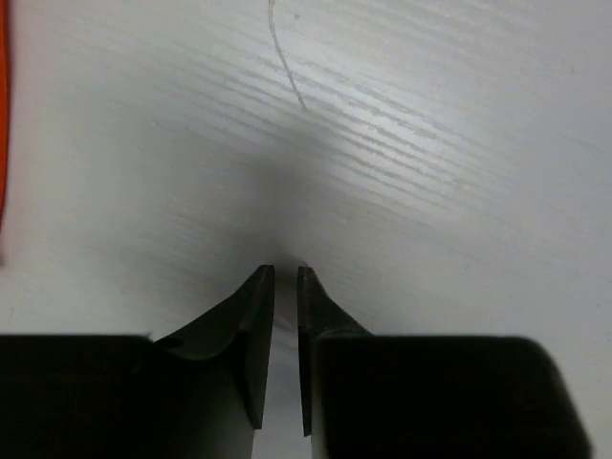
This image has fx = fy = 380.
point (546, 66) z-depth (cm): 13.0
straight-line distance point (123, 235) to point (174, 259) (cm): 2.1
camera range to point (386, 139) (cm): 13.6
